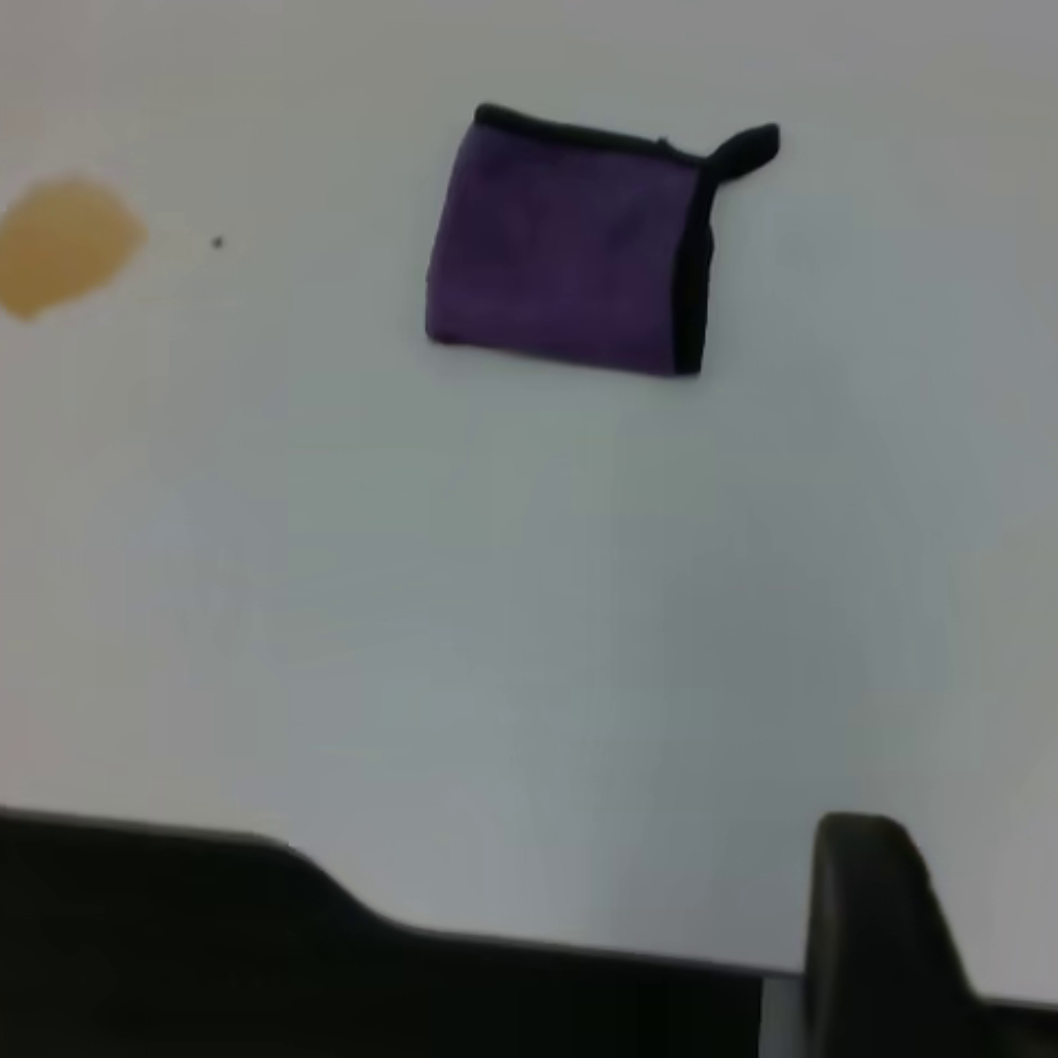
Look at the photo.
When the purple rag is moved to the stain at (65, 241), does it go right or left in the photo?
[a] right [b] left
b

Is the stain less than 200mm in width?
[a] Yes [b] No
a

